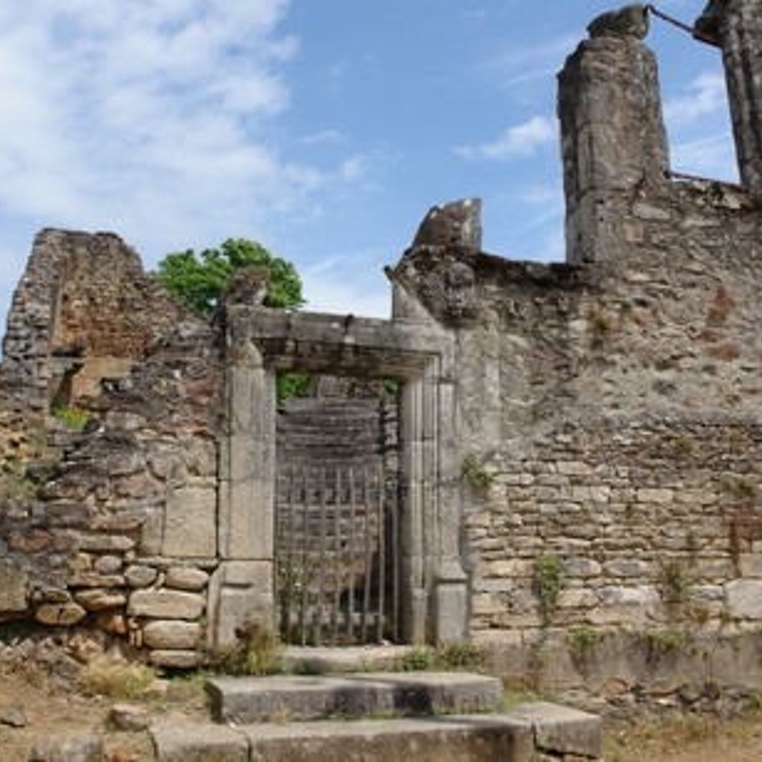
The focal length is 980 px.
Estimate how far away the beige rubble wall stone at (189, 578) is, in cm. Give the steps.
Endpoints: (164, 577), (208, 580)
Real size ≈ 29.9 cm
Size in the image = √((208 − 164)² + (580 − 577)²) = 44 px
Distance from the camera = focal length × real size ÷ size in the image = 980 × 29.9 ÷ 44 = 666.0 cm
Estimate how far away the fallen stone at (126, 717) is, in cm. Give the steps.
Endpoints: (107, 717), (150, 719)
Real size ≈ 23.3 cm
Size in the image = √((150 − 107)² + (719 − 717)²) = 43 px
Distance from the camera = focal length × real size ÷ size in the image = 980 × 23.3 ÷ 43 = 531.0 cm
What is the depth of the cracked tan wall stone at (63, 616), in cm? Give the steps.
Endpoints: (34, 616), (86, 613)
Real size ≈ 33.8 cm
Size in the image = √((86 − 34)² + (616 − 613)²) = 52 px
Distance from the camera = focal length × real size ÷ size in the image = 980 × 33.8 ÷ 52 = 637.0 cm
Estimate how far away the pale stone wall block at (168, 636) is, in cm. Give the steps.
Endpoints: (141, 635), (201, 635)
Real size ≈ 39.4 cm
Size in the image = 201 − 141 = 60 px
Distance from the camera = focal length × real size ÷ size in the image = 980 × 39.4 ÷ 60 = 643.5 cm
